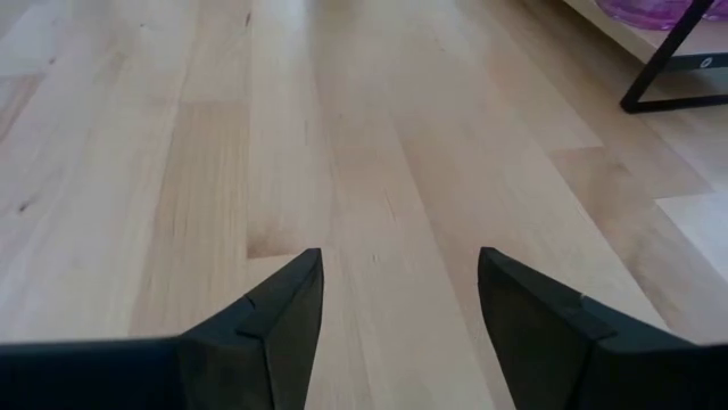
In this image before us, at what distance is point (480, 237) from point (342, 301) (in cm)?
8.0

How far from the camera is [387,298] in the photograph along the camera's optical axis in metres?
0.168

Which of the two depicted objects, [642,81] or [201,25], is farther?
[201,25]

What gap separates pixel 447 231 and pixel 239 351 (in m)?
0.157

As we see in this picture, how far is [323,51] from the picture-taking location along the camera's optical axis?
0.302 m

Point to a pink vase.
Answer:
(671, 10)

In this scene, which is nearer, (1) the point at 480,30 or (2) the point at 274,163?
(2) the point at 274,163

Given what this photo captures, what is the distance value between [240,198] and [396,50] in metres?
0.193

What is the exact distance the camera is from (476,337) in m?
0.159

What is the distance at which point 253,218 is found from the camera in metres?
0.192

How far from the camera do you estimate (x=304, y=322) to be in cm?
7.9

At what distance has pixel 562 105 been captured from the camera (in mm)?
277

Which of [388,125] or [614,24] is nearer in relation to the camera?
[388,125]

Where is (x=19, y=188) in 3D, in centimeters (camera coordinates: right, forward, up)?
(-18.2, 19.3, 0.9)

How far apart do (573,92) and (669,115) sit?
71 millimetres

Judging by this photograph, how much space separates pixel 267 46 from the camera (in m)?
0.302

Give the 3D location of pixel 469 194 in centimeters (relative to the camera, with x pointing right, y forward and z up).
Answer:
(5.9, 21.3, 0.7)

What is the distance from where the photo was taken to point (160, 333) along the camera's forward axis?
0.151 meters
